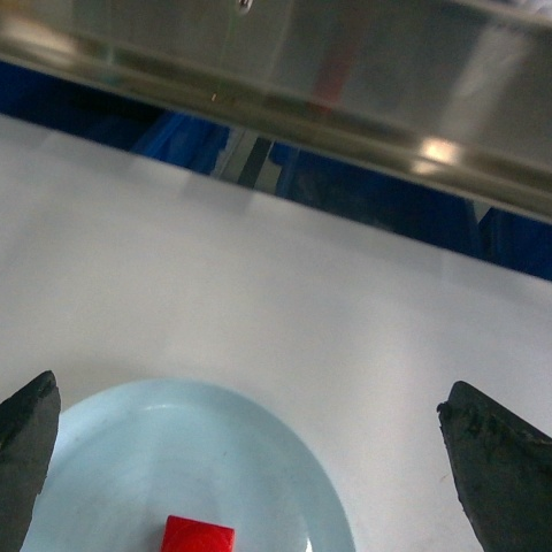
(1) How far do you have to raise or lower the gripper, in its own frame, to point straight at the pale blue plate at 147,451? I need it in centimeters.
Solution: down by 13.7
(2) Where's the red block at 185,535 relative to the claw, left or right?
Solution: left
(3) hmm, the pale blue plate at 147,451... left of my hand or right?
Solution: left
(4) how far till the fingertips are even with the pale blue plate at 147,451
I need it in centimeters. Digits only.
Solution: 9.7
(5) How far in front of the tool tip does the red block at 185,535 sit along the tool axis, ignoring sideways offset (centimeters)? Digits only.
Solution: 3.5
